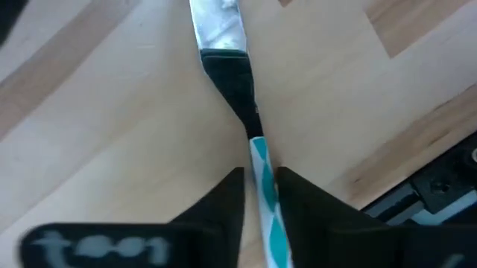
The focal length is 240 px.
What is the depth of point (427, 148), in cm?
10.8
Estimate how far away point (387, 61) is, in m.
0.10
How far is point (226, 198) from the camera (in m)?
0.07
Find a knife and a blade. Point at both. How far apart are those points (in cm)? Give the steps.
Knife: at (220, 37), depth ~ 8.6 cm
Blade: at (216, 13), depth ~ 8.5 cm
Offset in the image plane ~ 0.8 cm
Depth offset = 8.6 - 8.5 = 0.1 cm
Distance = sqrt(offset in the image plane**2 + depth offset**2) = sqrt(0.8**2 + 0.1**2) = 0.8 cm
